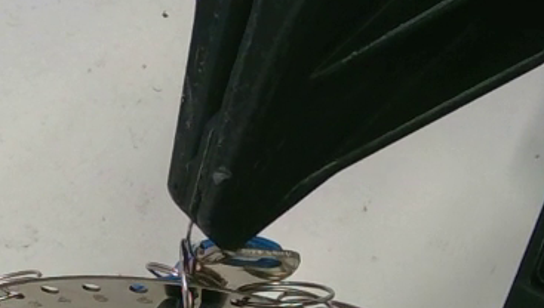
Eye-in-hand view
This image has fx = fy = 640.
Q1. I want to know how far the surface at (214, 49) is from the camera.
A1. 12.3 cm

Q2. What is the depth value of the surface at (20, 42)?
A2. 54.5 cm

Q3. Which sits further from the lens, the surface at (74, 253) or the surface at (74, 0)?
A3. The surface at (74, 0)

Q4. How far away from the viewer does the surface at (153, 250) sit?
A4. 43.1 cm

Q5. The surface at (190, 162) closer than the surface at (65, 264)?
A5. Yes

